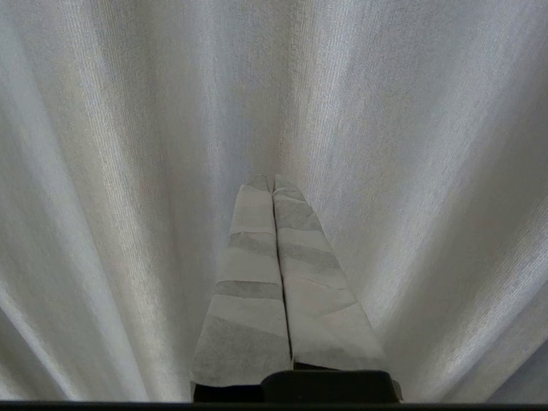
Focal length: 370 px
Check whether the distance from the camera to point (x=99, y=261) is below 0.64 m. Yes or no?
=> yes
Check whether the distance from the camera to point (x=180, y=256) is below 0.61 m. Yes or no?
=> yes
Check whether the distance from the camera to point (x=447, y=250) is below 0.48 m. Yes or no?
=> yes
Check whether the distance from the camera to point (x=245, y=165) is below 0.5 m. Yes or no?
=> yes
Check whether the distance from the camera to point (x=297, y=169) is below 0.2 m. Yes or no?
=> no
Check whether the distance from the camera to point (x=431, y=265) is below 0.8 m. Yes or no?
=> yes
